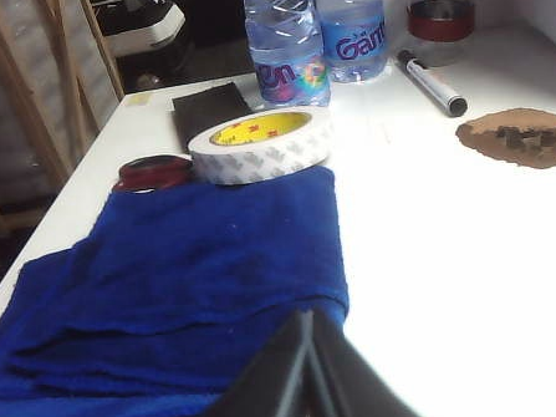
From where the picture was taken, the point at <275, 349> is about 0.08 metres away.
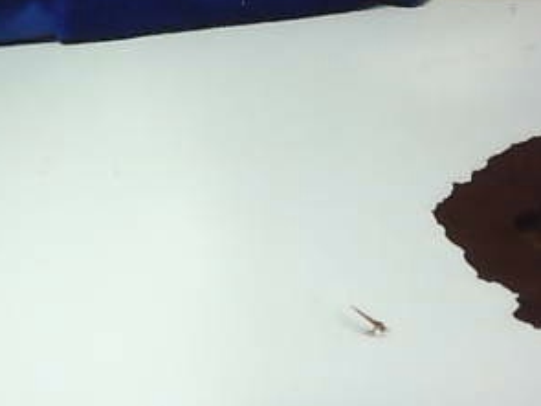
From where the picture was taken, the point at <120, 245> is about 0.23 metres away.
